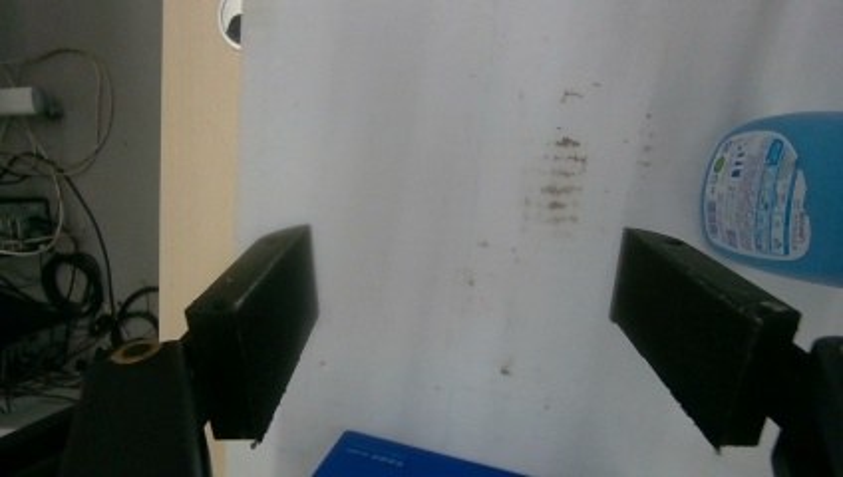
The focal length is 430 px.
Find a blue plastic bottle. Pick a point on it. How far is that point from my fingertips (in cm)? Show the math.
Where the fingertips would meet: pixel (461, 263), depth ~ 11.2 cm
Blue plastic bottle: pixel (774, 173), depth ~ 21.5 cm
Forward = object depth - fingertip depth = 21.5 - 11.2 = 10.3 cm
Right of the fingertips ~ 16.8 cm
Down from the fingertips ~ -3.9 cm
Distance = sqrt(forward**2 + right**2 + down**2) = sqrt(10.3**2 + 16.8**2 + (-3.9)**2) = 20.1 cm
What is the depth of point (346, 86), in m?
0.337
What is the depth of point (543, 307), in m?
0.327
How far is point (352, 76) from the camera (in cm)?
33.5
